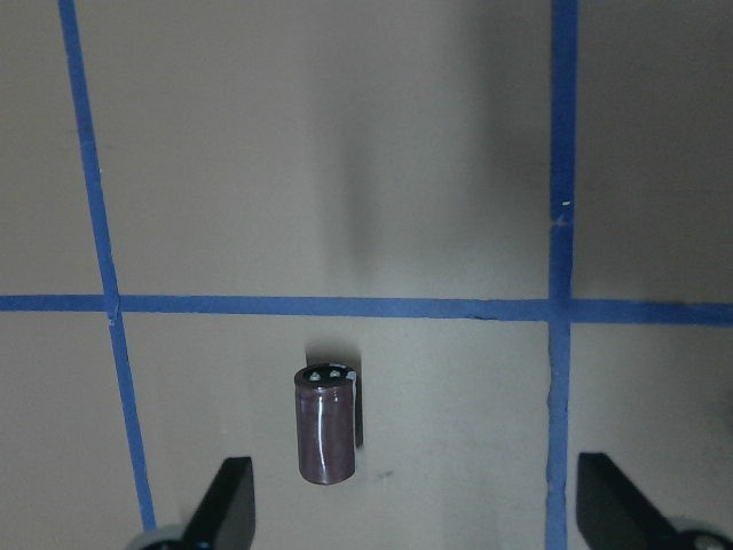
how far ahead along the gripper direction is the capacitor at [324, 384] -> 8 cm
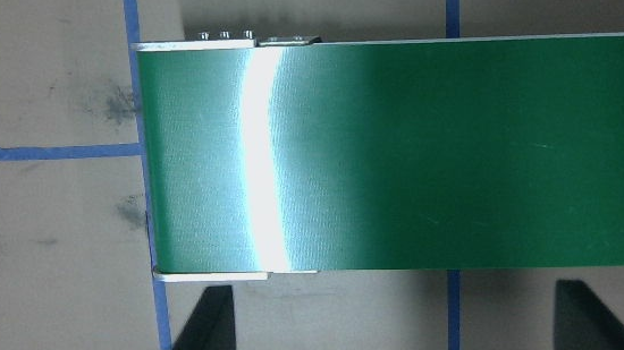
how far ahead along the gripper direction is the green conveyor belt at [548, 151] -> 18 cm
